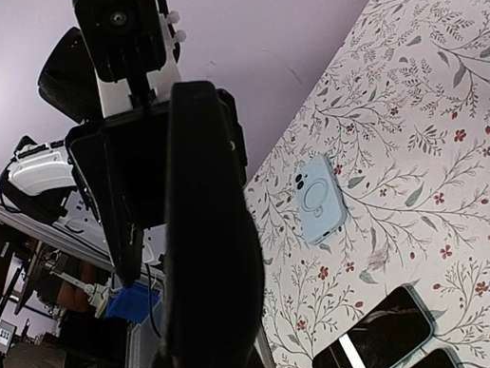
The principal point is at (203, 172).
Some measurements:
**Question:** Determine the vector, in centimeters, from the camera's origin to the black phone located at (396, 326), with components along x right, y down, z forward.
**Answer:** (19.5, 15.5, 26.1)

